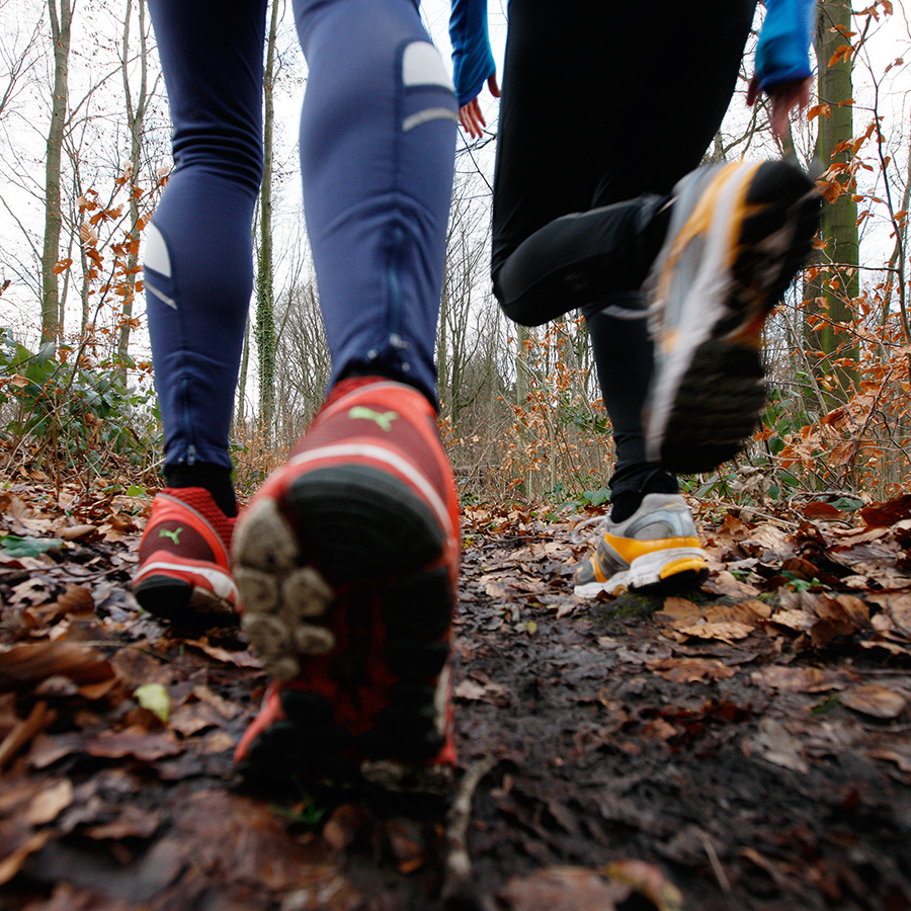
Check whether the distance from the camera to the surface at x=382, y=361 exceeds 20 cm.
[a] No
[b] Yes
b
I'd like the distance from the camera to the red running shoe located at x=353, y=592.
[a] 23.9 cm
[b] 37.2 cm
b
Between the red running shoe located at x=353, y=592 and the fallen brown leaf located at x=38, y=668, what's the distance?
[a] 13.2 cm
[b] 24.4 cm
b
